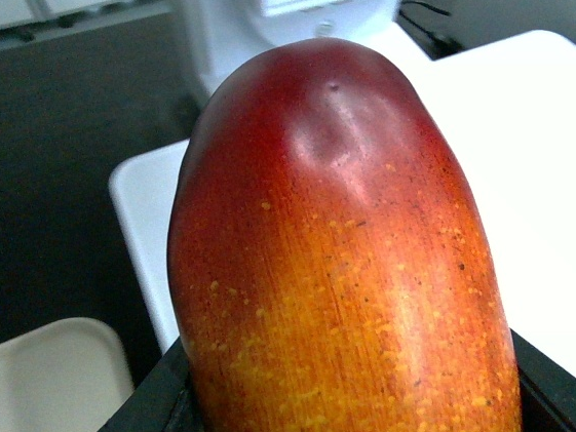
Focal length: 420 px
(1) For the spot at (x=395, y=40) and the spot at (x=386, y=248), whose distance to the camera is larger?
Solution: the spot at (x=395, y=40)
(2) Can you tell me whether the spot at (x=127, y=224) or the spot at (x=198, y=196) is closer to the camera?
Solution: the spot at (x=198, y=196)
(3) Judging from the image, how far is the spot at (x=386, y=248) from the spot at (x=400, y=33) in mm? No need to be exact.
Solution: 305 millimetres
(4) Let me know the depth of the spot at (x=312, y=124). I need it in mm. No need to be exact.
Solution: 69 millimetres
(5) What's the distance between the spot at (x=395, y=40) and the spot at (x=127, y=224) in mm? No need to be exact.
Solution: 235 millimetres
(6) Determine the distance from the spot at (x=380, y=153) to the spot at (x=312, y=124). I need it in mm. No need to be exact.
Solution: 12 millimetres
(7) Camera-to-spot at (x=400, y=33) range in mm? No need to be exact.
Solution: 318 millimetres
